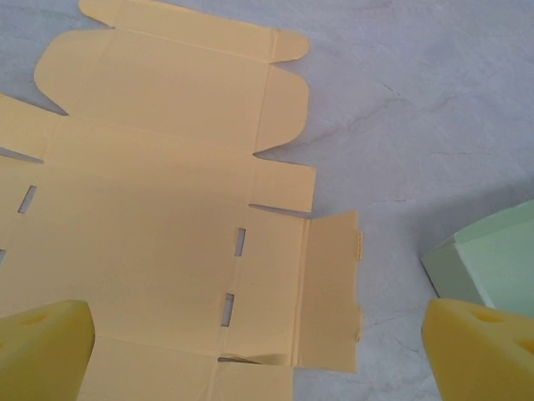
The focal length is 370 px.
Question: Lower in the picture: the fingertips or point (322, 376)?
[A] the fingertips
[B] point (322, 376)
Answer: [B] point (322, 376)

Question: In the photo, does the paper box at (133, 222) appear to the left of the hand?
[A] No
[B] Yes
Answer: [B] Yes

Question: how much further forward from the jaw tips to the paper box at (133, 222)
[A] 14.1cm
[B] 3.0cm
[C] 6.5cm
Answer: [A] 14.1cm

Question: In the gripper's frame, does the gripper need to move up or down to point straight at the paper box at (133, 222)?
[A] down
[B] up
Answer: [A] down

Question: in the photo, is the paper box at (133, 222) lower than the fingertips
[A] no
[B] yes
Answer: [A] no

